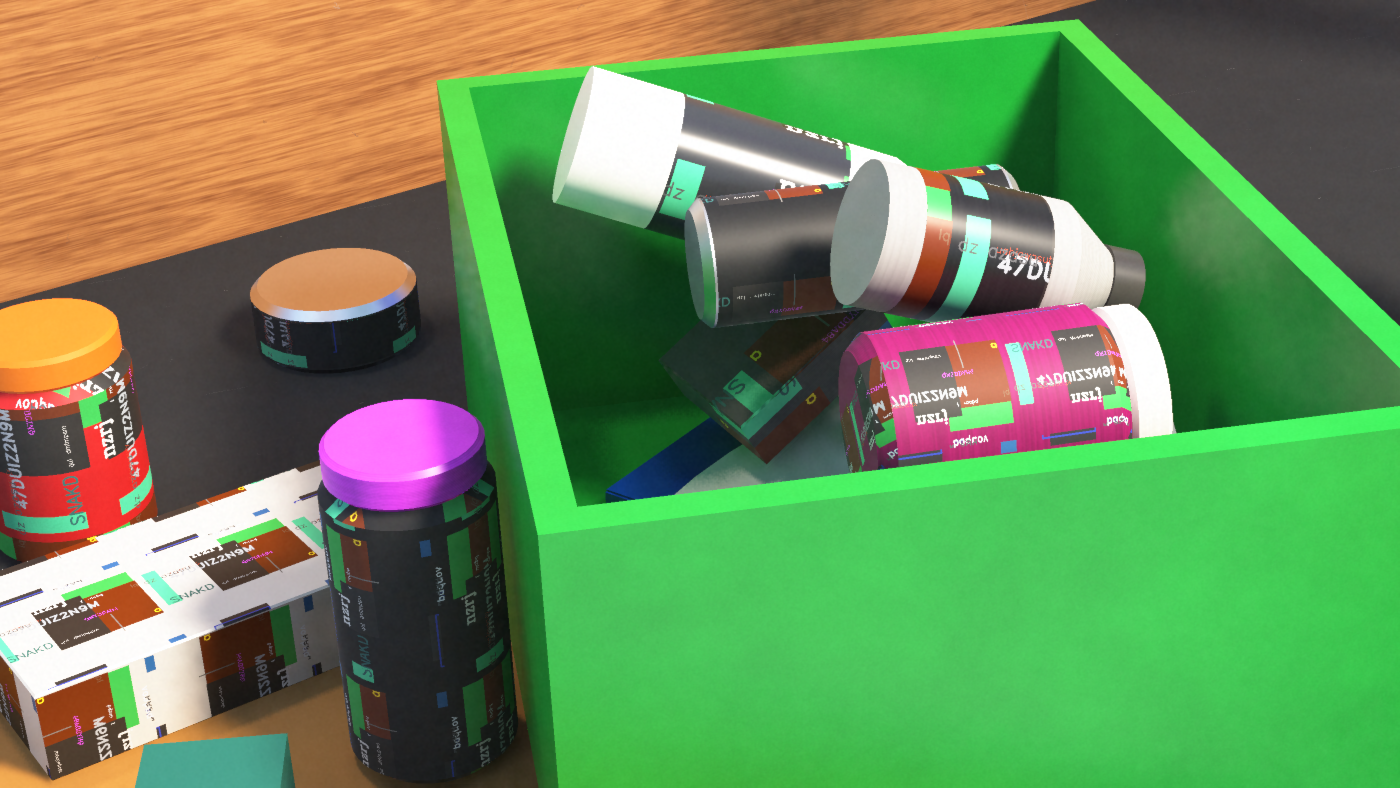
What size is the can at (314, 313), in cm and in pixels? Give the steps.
True size ≈ 8.3 cm
Edge pixels: (254, 322), (418, 298)
Size in pixels = √((418 - 254)² + (322 - 298)²) = 166 px
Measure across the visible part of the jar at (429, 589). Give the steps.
True size ≈ 6.2 cm
Edge pixels: (331, 600), (504, 582)
Size in pixels = √((504 - 331)² + (600 - 582)²) = 174 px
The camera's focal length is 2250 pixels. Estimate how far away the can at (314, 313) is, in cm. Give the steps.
Depth = focal length × true size / size in pixels = 2250 × 8.3 / 166 = 112.5 cm
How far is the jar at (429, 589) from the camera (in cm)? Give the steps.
Depth = focal length × true size / size in pixels = 2250 × 6.2 / 174 = 80.2 cm
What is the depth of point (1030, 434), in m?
0.790
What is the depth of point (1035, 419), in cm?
78.9
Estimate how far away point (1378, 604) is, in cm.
72.6
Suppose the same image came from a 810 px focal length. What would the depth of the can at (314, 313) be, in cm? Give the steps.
Depth = focal length × true size / size in pixels = 810 × 8.3 / 166 = 40.5 cm
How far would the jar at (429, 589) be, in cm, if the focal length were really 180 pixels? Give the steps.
Depth = focal length × true size / size in pixels = 180 × 6.2 / 174 = 6.4 cm
